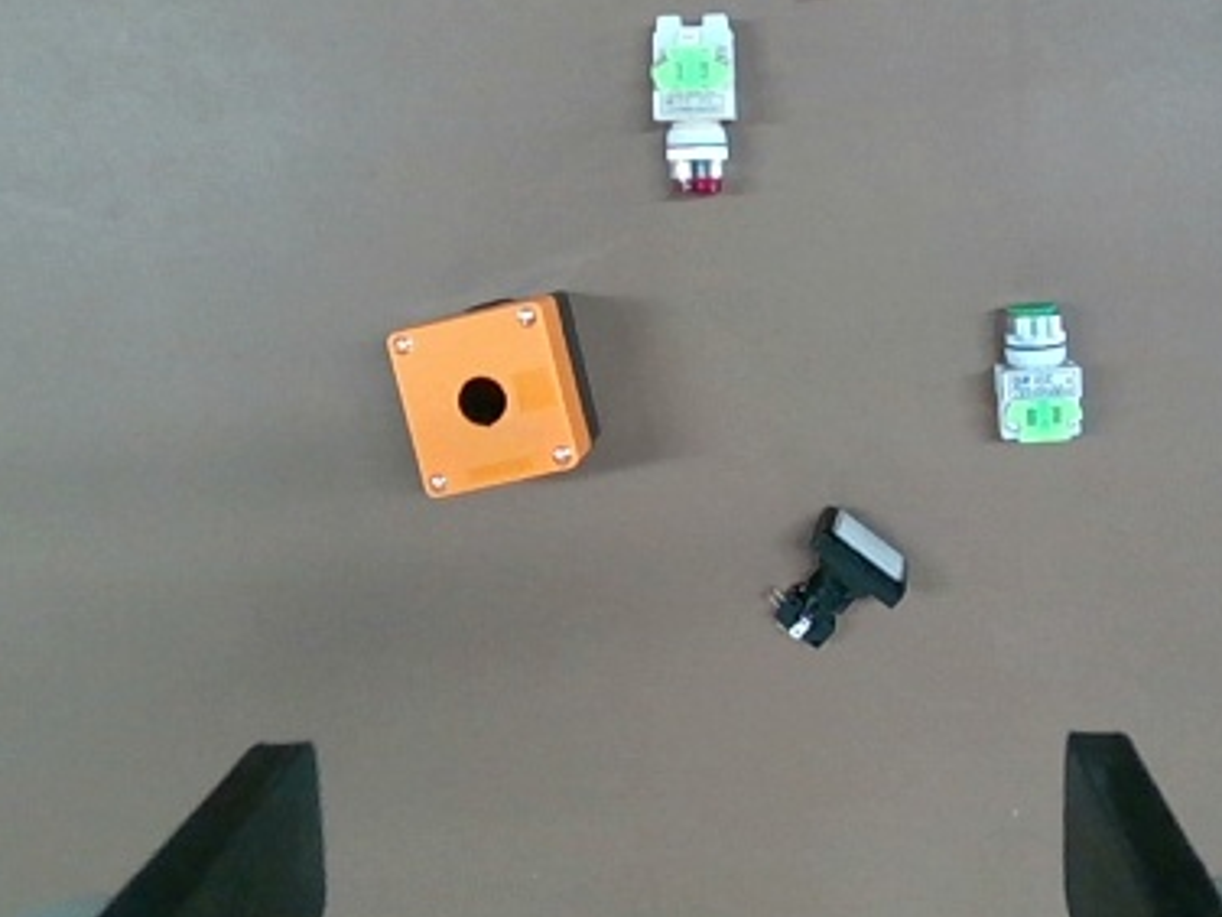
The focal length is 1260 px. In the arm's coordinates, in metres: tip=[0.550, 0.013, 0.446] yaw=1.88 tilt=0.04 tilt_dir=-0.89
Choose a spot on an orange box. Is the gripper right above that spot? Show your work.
Orange box: pixel (498, 408)
Going straight down, the gripper lands at: (792, 323)
Error right in the image ≈ -0.132 m
Error up in the image ≈ -0.028 m
Image right, in the arm's axes = (cos(yaw), sin(yaw)) = (cos(1.88), sin(1.88)) = (-0.304, 0.953)
Image up, in the arm's axes = (-sin(yaw), cos(yaw)) = (-0.953, -0.304)
Move = error right * image right + error up * image up = -0.132 * (-0.304, 0.953) + (-0.028) * (-0.953, -0.304) = (0.067, -0.117) m
New position = tip + move = (0.550, 0.013) + (0.067, -0.117) = (0.617, -0.104) m
Distance to move = sqrt(0.067^2 + (-0.117)^2) = 0.135 m
Lined up (within 0.02 m)? 0.135 >= 0.02, so no
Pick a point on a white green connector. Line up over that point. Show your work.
White green connector: pixel (1035, 375)
Going straight down, the gripper lands at: (792, 323)
Error right in the image ≈ 0.113 m
Error up in the image ≈ -0.024 m
Image right, in the arm's axes = (cos(yaw), sin(yaw)) = (cos(1.88), sin(1.88)) = (-0.304, 0.953)
Image up, in the arm's axes = (-sin(yaw), cos(yaw)) = (-0.953, -0.304)
Move = error right * image right + error up * image up = 0.113 * (-0.304, 0.953) + (-0.024) * (-0.953, -0.304) = (-0.011, 0.115) m
New position = tip + move = (0.550, 0.013) + (-0.011, 0.115) = (0.539, 0.128) m
Distance to move = sqrt((-0.011)^2 + 0.115^2) = 0.116 m
Lined up to begin with (within 0.02 m)? 0.116 >= 0.02, so no
